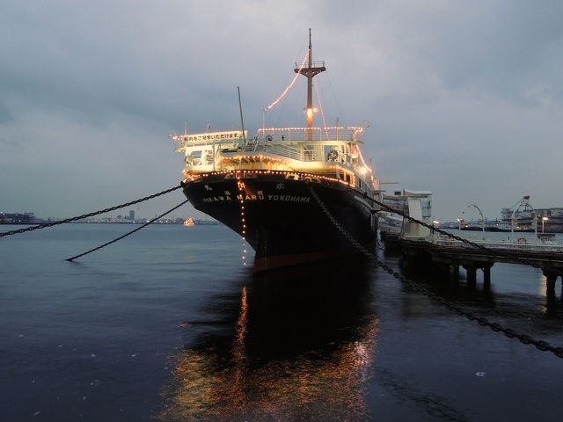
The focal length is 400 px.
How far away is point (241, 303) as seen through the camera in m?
22.0

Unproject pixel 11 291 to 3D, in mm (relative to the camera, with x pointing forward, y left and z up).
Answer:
(26766, 18245, -5447)

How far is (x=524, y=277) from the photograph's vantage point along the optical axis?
35.8 meters

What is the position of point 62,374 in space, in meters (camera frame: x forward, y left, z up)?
(11.84, 6.57, -4.89)

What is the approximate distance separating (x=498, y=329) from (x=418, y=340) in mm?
5971

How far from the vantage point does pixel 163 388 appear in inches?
424

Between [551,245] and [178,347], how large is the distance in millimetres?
21474

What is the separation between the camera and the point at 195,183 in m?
28.8

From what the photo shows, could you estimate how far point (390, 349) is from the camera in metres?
14.1

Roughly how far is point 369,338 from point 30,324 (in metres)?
14.8

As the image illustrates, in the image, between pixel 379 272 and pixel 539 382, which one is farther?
pixel 379 272

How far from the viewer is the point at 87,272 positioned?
36.1 m

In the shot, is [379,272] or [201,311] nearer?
[201,311]

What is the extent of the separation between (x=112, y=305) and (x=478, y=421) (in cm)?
1865

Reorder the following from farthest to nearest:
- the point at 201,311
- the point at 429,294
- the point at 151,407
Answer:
the point at 201,311 > the point at 429,294 > the point at 151,407

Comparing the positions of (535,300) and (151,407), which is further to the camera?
(535,300)

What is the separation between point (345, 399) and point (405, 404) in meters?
1.51

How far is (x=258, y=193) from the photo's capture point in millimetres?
26438

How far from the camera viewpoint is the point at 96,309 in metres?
20.6

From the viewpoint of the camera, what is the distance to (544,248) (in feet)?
78.7

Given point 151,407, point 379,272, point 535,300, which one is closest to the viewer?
point 151,407

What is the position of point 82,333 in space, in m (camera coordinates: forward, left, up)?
(16.16, 8.14, -5.01)

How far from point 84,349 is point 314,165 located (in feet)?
77.8
